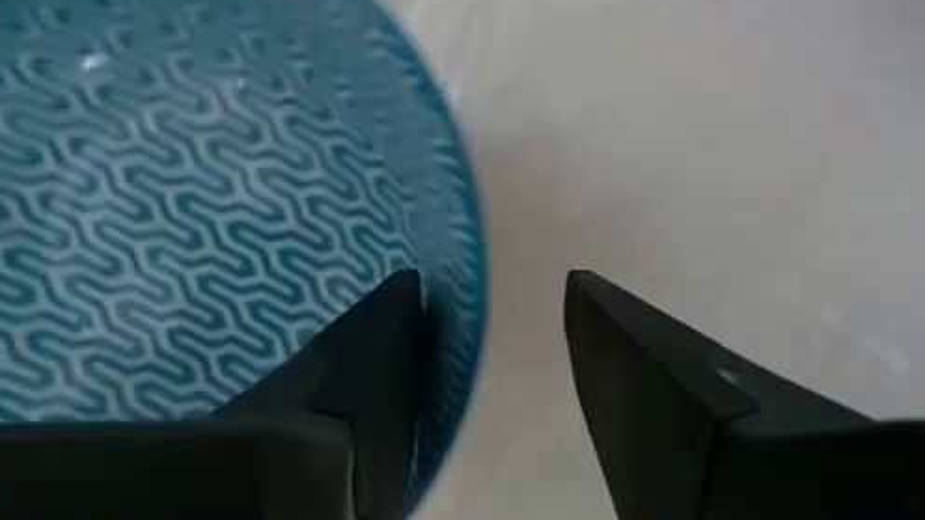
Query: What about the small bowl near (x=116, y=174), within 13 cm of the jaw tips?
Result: Yes
